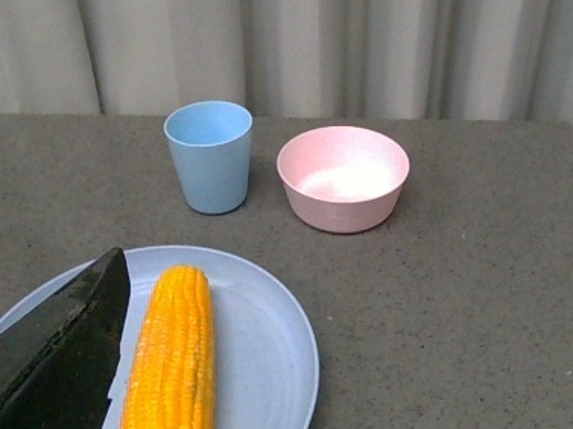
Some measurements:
Would you agree or disagree that, from the camera's view, the corn is not on the gripper's right?
A: agree
B: disagree

A

Suppose the cup were carried across to the other side of the gripper. Would the gripper then be to the right of it, as the camera sees it?
A: no
B: yes

A

If pixel rows were numbered from the bottom of the photo upward, which of the cup or the corn would sit on a lower-numbered row?
A: the corn
B: the cup

A

Hooking the corn and towing it leftward across the picture would take it which way, toward the centre or away from the centre?
A: toward the centre
B: away from the centre

B

